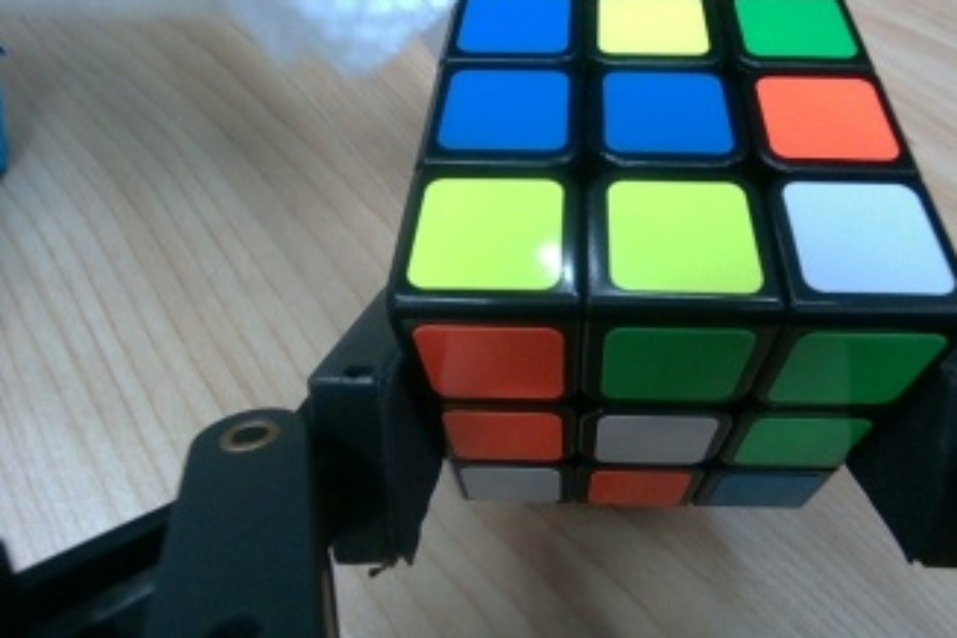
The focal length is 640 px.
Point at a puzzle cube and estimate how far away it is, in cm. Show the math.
Pixel: (657, 229)
Edges: (399, 248), (949, 248)
Span in pixels = 949 - 399 = 550 px
Real span ≈ 4.8 cm
Distance from the camera = focal length × real span / span in pixels = 640 × 4.8 / 550 = 5.6 cm
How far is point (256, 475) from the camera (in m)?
0.057
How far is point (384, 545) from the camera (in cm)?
6.8
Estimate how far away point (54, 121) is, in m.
0.179
